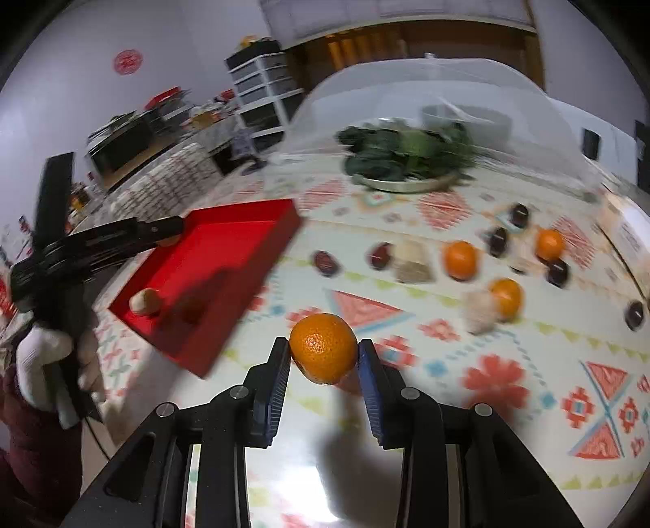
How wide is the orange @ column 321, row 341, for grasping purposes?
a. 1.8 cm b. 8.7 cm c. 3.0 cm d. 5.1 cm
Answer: c
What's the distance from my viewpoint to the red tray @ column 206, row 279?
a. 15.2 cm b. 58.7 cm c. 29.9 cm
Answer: c
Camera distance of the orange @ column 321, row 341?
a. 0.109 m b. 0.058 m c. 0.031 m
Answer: a
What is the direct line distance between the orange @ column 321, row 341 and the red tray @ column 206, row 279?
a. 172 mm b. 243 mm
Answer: b
